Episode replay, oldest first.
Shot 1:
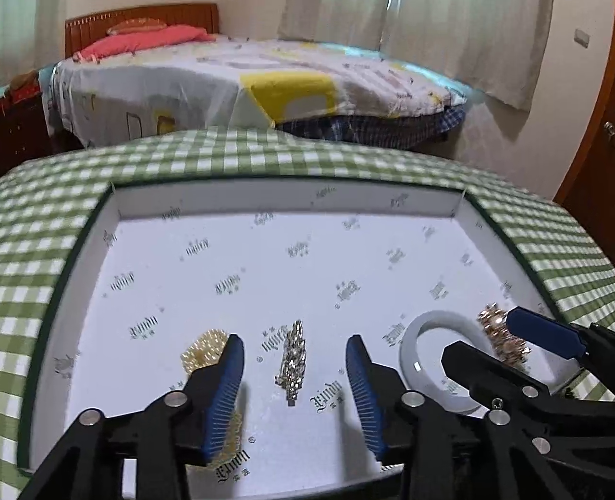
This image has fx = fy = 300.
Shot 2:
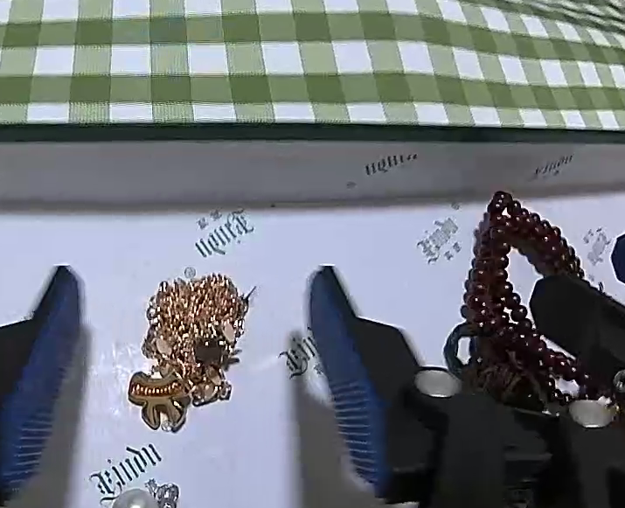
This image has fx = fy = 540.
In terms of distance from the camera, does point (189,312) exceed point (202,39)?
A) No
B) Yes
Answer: A
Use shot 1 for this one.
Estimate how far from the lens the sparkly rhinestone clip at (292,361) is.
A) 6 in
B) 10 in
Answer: A
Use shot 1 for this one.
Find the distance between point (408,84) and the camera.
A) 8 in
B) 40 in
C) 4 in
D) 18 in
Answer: B
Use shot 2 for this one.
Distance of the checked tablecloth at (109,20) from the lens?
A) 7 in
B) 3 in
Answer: A
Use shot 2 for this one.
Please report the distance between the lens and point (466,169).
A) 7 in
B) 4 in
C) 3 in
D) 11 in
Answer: A
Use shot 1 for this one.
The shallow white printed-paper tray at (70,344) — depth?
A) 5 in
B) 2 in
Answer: A
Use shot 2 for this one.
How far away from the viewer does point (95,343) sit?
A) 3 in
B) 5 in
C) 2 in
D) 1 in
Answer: B
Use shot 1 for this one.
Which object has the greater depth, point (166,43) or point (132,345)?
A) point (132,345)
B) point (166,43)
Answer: B
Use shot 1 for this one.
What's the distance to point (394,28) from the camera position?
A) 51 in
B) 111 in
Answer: A
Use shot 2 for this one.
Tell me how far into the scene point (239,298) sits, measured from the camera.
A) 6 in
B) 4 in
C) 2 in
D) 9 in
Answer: A
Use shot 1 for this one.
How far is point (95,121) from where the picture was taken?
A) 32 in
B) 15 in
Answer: A
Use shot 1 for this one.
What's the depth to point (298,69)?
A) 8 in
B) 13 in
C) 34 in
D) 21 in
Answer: D
